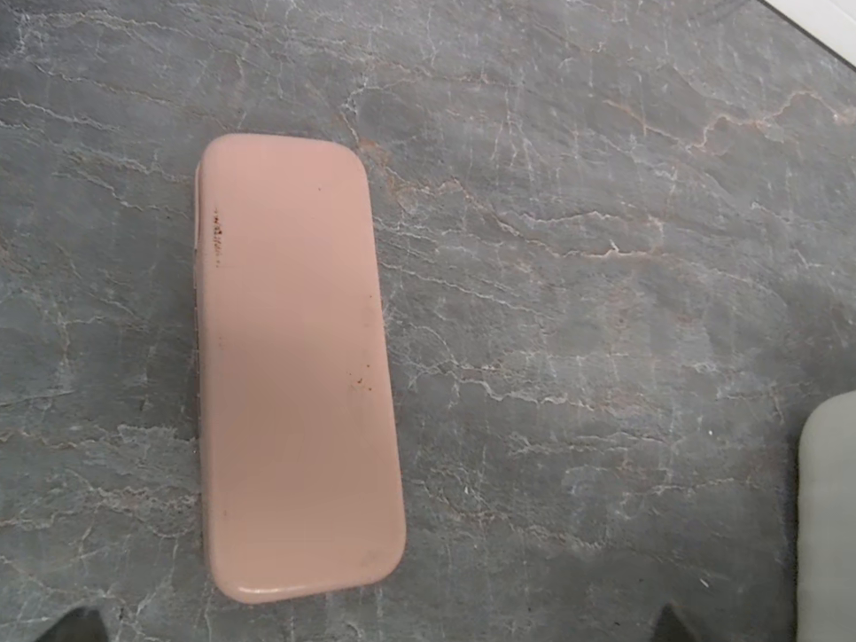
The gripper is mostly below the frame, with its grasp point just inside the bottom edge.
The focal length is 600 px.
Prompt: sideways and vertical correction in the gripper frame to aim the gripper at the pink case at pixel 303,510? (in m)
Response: left: 0.03, then down: 0.07

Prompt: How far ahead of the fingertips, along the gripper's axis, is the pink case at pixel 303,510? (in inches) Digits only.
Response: 4

